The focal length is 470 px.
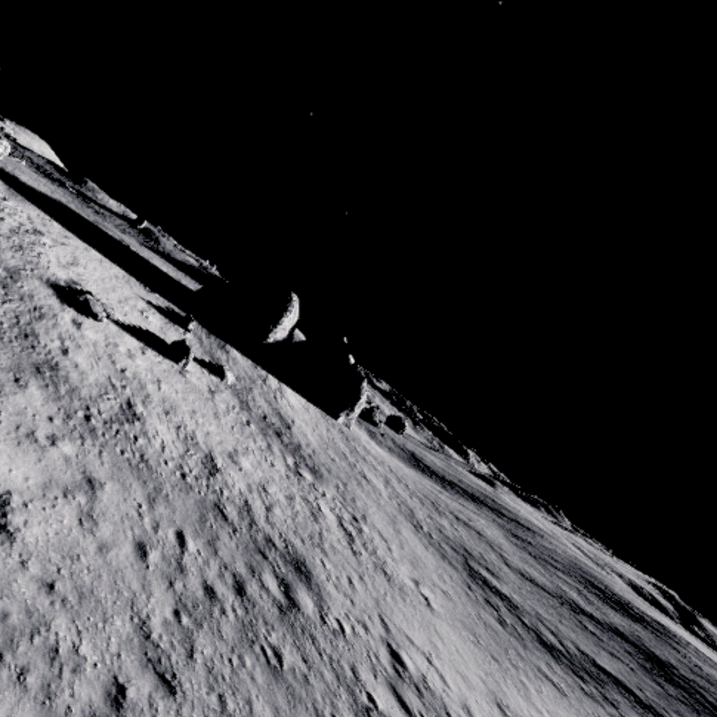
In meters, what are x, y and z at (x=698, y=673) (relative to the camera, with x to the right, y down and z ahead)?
(31.98, 29.76, 42.68)

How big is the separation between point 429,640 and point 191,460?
11.9 meters

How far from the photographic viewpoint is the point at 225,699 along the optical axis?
29.7 ft

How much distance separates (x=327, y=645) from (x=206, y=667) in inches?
191

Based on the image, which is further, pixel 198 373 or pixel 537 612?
pixel 537 612

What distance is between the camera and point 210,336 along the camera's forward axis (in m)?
36.6

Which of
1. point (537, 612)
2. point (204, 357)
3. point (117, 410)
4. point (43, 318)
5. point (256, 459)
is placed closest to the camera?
point (117, 410)

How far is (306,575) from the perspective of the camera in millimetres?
16254

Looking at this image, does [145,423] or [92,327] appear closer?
[145,423]

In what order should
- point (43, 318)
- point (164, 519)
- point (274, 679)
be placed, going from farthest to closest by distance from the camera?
point (43, 318) > point (164, 519) > point (274, 679)

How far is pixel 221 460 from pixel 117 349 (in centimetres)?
687

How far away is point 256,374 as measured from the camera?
1505 inches

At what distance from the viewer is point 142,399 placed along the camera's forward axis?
741 inches

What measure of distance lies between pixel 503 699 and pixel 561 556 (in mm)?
56530

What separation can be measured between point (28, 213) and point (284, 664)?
27202 mm

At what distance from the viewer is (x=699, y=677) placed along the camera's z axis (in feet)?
136

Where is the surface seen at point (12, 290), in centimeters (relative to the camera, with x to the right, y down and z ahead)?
(-1274, -242, 1770)

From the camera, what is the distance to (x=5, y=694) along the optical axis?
21.3 feet

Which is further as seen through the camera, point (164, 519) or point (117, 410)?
point (117, 410)

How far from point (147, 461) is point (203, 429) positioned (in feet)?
20.1

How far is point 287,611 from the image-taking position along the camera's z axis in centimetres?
1342

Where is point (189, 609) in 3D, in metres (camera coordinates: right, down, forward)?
(-3.89, 5.85, 10.66)

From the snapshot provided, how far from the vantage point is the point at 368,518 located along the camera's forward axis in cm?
2837
